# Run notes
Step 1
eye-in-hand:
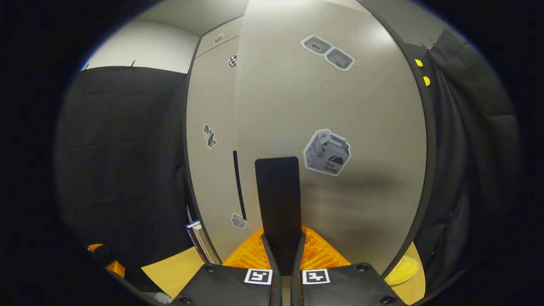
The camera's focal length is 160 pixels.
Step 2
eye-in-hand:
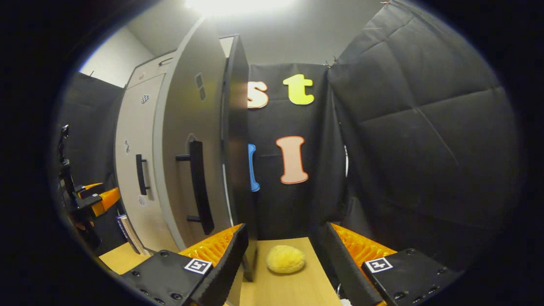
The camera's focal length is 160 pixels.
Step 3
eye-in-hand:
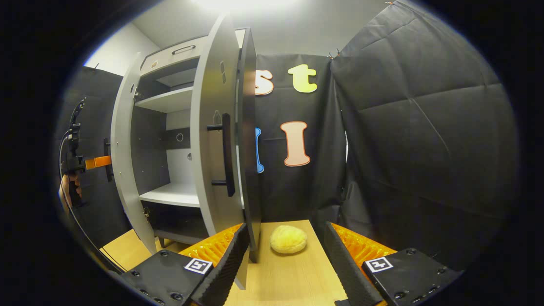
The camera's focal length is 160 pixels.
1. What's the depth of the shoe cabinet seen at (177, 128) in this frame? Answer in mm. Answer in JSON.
{"result_mm": 714}
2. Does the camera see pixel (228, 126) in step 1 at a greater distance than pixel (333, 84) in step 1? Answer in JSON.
{"result": true}
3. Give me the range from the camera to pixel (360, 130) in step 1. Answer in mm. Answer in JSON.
{"result_mm": 137}
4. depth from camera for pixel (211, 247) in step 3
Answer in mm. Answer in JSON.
{"result_mm": 92}
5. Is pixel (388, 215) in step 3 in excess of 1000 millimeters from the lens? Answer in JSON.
{"result": false}
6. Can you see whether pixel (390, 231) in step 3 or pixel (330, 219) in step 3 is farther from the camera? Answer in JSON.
{"result": "pixel (330, 219) in step 3"}
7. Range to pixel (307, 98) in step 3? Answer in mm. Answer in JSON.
{"result_mm": 987}
